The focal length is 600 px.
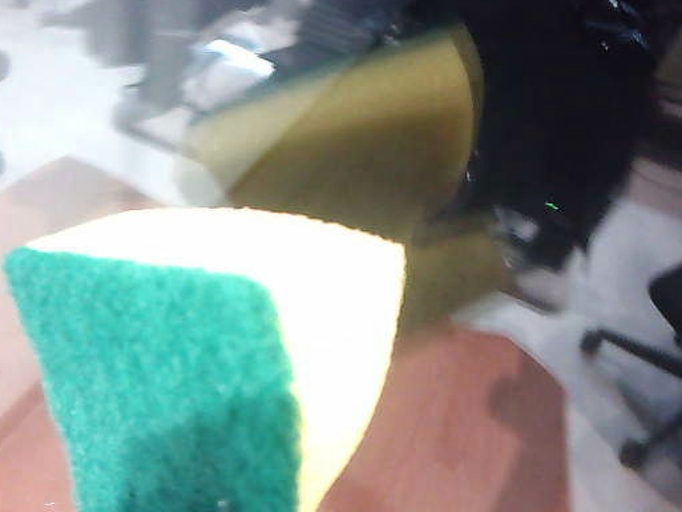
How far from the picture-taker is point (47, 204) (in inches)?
29.07

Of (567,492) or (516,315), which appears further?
(516,315)

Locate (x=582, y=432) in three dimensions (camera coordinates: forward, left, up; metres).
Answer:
(1.606, -0.631, -0.462)

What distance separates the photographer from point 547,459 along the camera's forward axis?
25.47 inches

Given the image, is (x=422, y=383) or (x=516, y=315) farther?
(x=516, y=315)

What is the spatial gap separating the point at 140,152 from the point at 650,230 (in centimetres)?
225.7

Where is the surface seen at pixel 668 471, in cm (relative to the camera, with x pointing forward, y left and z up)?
(157.3, -83.3, -55.0)

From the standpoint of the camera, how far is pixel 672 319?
1.44 meters

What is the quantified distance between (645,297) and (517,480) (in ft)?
5.76

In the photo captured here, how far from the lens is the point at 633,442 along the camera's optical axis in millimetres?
1573

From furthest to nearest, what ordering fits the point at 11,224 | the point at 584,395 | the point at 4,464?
the point at 584,395, the point at 11,224, the point at 4,464

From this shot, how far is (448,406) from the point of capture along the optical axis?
66.5cm

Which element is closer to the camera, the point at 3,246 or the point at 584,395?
the point at 3,246

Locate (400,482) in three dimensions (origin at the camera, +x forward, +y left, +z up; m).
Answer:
(0.581, -0.057, -0.217)

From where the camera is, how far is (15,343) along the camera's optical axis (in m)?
0.58

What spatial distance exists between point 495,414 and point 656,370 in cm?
143.3

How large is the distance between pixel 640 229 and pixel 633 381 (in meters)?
0.92

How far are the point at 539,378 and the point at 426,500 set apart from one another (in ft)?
0.78

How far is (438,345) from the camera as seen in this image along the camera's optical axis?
730mm

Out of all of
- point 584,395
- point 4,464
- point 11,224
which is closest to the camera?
point 4,464

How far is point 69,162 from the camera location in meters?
0.81

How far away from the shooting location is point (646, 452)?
5.044 feet

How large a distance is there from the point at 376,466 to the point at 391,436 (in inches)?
1.54
